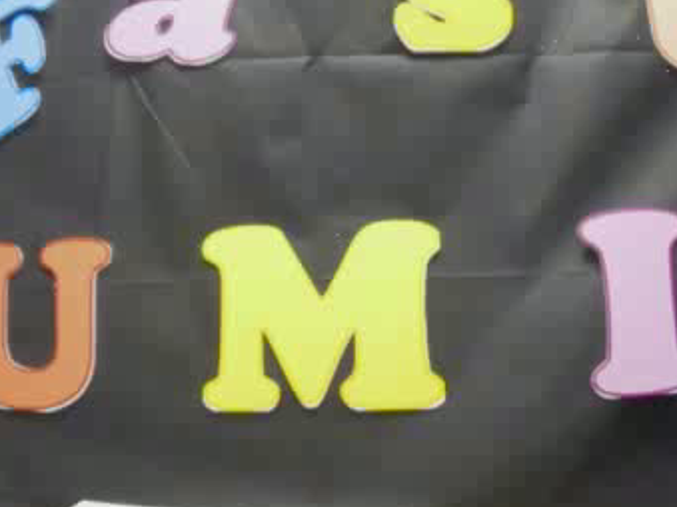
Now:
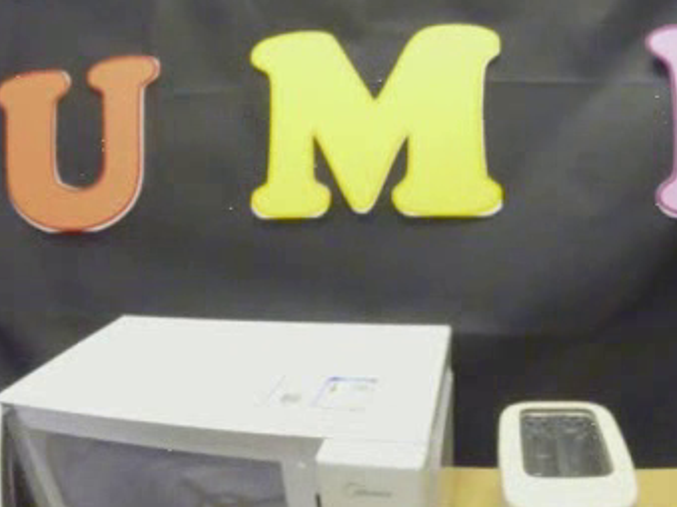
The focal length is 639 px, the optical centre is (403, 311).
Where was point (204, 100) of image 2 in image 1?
[155, 291]
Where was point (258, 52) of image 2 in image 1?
[209, 244]
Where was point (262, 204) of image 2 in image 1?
[213, 397]
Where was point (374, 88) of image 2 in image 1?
[321, 286]
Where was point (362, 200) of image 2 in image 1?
[311, 395]
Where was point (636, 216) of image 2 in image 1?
[572, 400]
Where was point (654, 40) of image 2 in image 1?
[585, 228]
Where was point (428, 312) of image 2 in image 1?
[381, 501]
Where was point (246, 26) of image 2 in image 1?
[197, 214]
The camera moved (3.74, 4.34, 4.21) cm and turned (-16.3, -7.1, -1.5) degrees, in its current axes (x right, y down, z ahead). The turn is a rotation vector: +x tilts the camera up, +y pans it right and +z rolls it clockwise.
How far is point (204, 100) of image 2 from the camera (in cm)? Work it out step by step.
Match in image 1: (155, 291)
Lens distortion: too large to triangulate
Depth by eye ~ 89.0 cm
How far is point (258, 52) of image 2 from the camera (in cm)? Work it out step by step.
Match in image 1: (209, 244)
Lens distortion: too large to triangulate
Depth by eye ~ 87.9 cm
